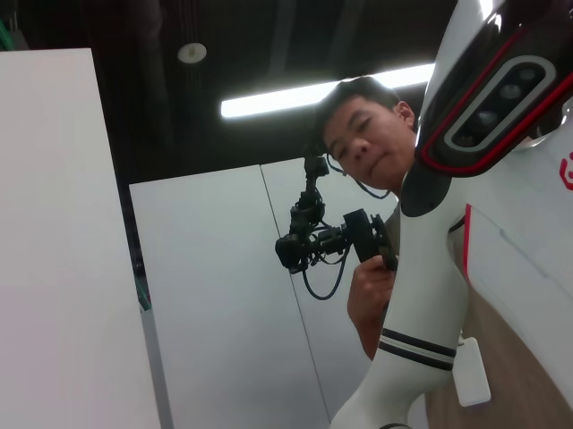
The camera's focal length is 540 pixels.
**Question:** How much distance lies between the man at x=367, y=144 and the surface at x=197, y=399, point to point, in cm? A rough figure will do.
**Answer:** Roughly 77 centimetres.

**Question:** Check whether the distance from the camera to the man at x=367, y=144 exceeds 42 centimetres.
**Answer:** Yes

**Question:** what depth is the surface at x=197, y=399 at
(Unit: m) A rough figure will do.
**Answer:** Looks like 1.33 metres.

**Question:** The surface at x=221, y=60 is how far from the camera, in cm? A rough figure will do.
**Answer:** 406 centimetres from the camera.

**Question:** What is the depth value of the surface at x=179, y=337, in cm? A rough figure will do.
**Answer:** About 138 centimetres from the camera.

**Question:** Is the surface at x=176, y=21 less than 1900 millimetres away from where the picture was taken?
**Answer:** No

